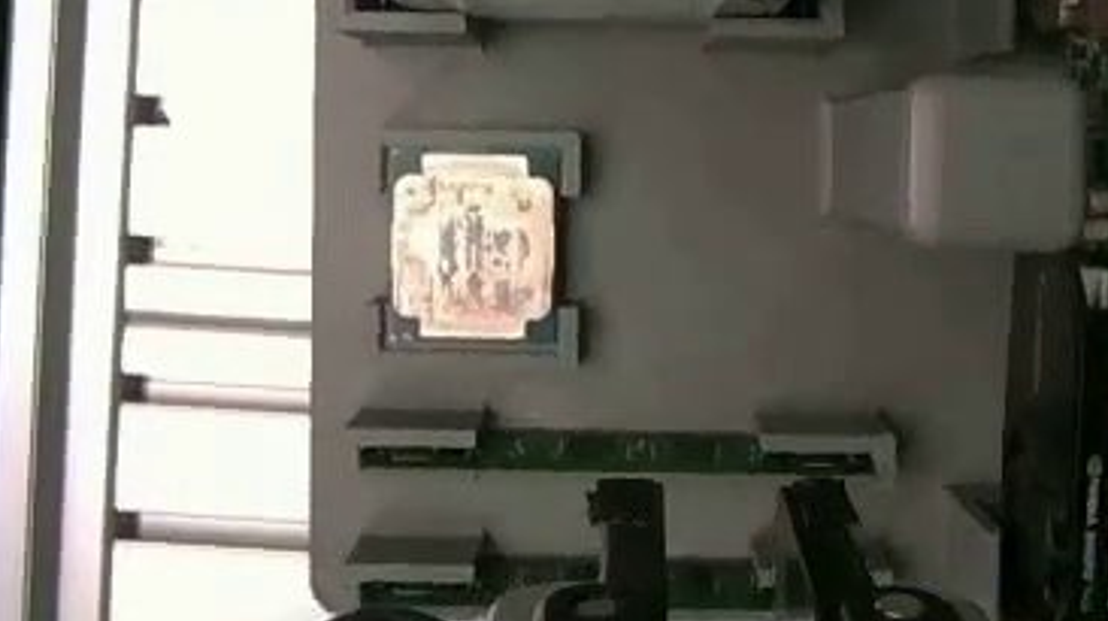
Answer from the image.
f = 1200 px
How far should the jaws open to grab the processor chip located at (473, 222)?

4.4 centimeters

From the camera, how far is the processor chip located at (473, 222)?

31.9 centimeters

